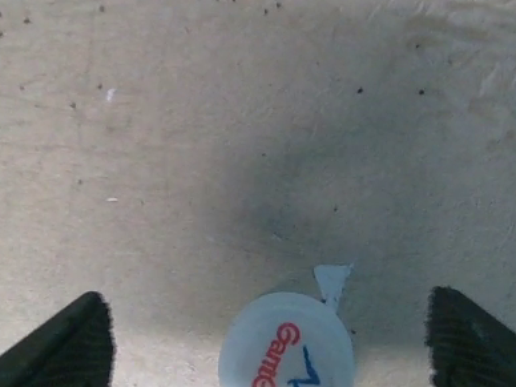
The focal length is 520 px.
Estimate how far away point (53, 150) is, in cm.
14.0
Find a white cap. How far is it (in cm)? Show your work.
Location: (286, 367)
Endpoints: (218, 367), (354, 367)
Span in pixels = 354 - 218 = 136 px
True span ≈ 3.1 cm
Depth = focal length · true span / span in pixels = 520 · 3.1 / 136 = 11.9 cm
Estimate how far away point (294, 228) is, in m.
0.134
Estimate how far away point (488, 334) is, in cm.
7.3
